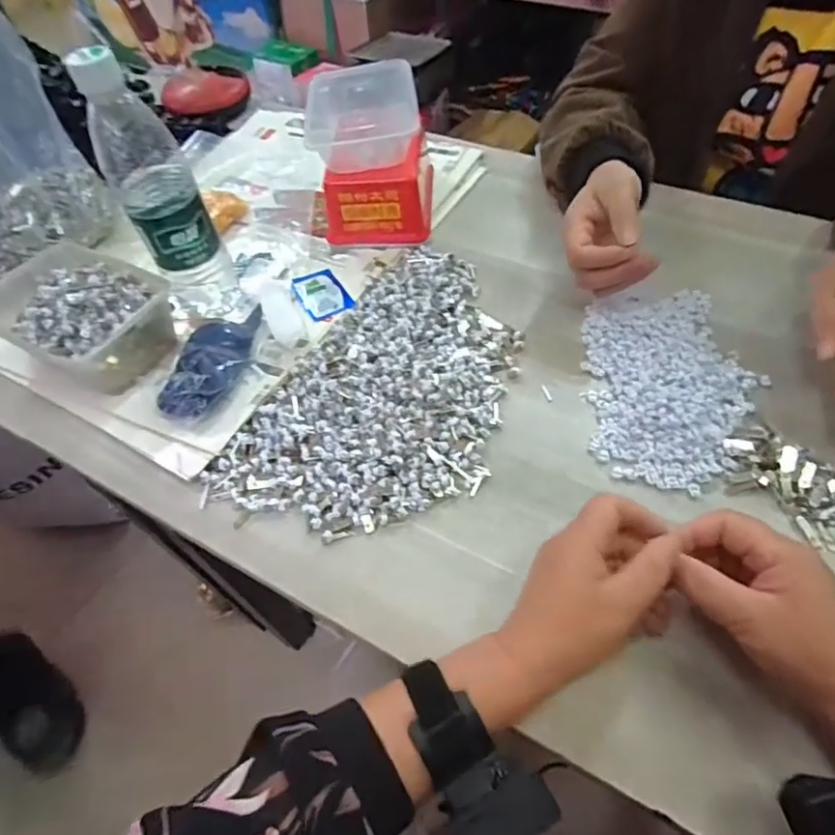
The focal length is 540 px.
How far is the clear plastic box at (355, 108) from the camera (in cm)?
58.7
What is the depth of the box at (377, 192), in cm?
60.0
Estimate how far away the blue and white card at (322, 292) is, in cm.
54.5
